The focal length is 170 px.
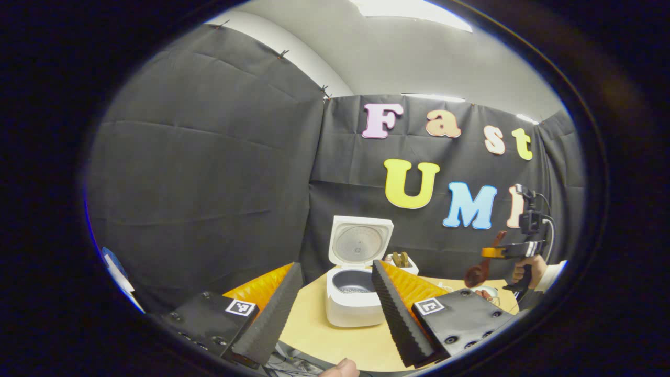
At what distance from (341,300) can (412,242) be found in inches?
29.21

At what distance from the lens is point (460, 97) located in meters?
2.018

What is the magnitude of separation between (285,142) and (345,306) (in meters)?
1.019

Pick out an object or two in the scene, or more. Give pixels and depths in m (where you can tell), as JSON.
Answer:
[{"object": "rice cooker", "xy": [353, 298], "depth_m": 0.414}, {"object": "wooden spoon", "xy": [479, 272]}]

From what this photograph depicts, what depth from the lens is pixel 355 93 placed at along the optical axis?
2985mm

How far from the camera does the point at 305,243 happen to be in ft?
4.015

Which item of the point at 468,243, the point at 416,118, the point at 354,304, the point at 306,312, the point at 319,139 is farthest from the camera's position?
the point at 319,139

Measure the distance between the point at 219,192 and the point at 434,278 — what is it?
128.8 cm

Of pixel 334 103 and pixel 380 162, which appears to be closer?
pixel 380 162

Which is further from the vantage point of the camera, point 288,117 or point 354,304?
point 288,117

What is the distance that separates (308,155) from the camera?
120.9 cm

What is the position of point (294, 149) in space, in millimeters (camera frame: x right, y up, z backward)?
(-276, 321, -1076)

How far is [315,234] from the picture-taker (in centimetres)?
120.7

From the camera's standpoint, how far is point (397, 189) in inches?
40.04

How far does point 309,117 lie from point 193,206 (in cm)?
104.5

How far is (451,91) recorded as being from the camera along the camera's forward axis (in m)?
1.984

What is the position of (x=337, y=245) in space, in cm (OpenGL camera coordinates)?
(0.7, -25.7, -66.6)

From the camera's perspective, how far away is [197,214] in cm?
52.6
